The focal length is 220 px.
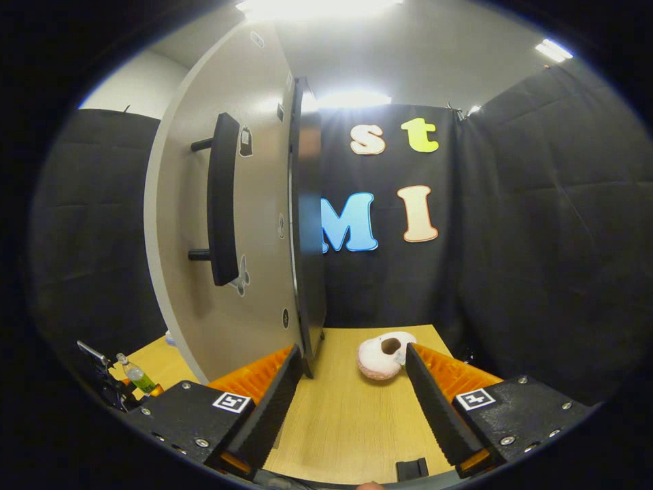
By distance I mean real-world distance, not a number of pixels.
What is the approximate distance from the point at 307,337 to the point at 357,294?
1.813ft

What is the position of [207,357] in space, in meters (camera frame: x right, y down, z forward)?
(-0.114, 0.114, 0.153)

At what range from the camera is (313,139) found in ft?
1.912

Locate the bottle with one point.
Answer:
(137,376)

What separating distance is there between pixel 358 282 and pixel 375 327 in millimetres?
272

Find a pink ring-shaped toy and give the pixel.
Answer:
(383, 356)

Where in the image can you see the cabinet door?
[222,224]

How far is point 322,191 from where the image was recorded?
1.020 meters

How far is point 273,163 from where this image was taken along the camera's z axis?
349 mm

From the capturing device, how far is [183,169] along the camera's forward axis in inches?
5.66

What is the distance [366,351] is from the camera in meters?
0.501

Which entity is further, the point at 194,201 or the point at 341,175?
the point at 341,175

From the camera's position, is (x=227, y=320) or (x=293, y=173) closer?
(x=227, y=320)

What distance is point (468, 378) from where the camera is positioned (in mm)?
74

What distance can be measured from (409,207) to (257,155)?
32.68 inches

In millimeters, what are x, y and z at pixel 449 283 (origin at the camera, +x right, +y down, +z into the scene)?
(583, 208, 905)

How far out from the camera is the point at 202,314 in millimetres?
166

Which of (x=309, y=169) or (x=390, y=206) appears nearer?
(x=309, y=169)

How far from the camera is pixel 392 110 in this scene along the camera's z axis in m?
1.018

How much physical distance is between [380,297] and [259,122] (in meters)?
0.926
